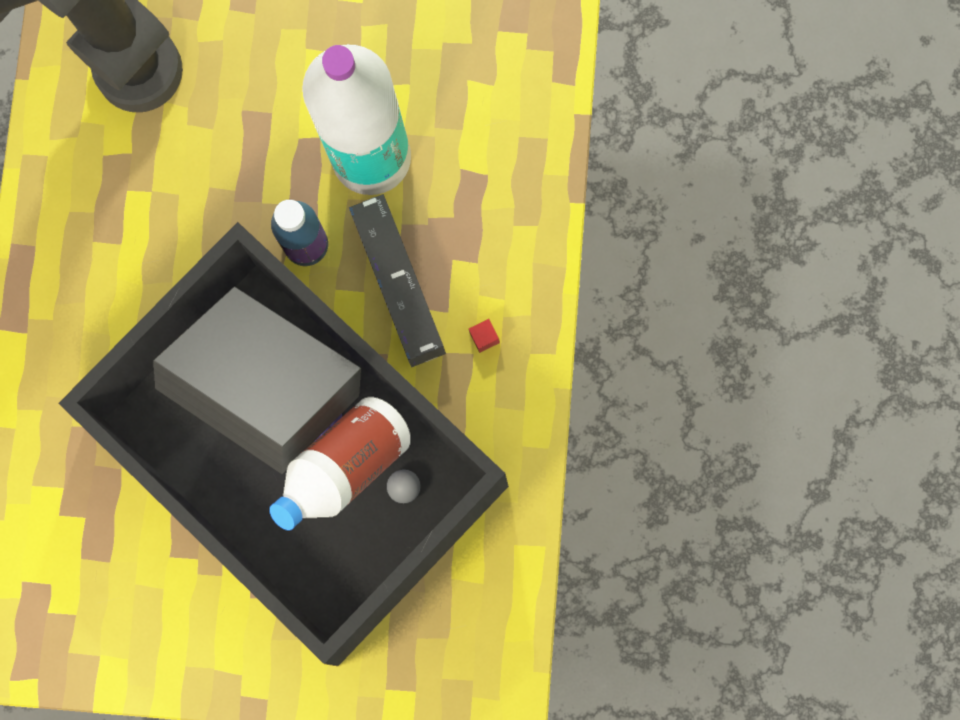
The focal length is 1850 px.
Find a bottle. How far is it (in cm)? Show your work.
Position in the image: (299, 233)
Edge pixels: (278, 242), (319, 222)
Size in the image = √((319 - 278)² + (242 - 222)²) = 46 px
True size ≈ 4.8 cm
Depth = focal length × true size / size in the image = 1850 × 4.8 / 46 = 193.0 cm
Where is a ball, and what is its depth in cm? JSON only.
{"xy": [403, 486], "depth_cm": 193.5}
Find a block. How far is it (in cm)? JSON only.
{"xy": [484, 335], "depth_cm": 197.4}
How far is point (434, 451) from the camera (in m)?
1.976
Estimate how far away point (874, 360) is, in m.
2.754
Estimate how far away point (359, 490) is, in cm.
183.0
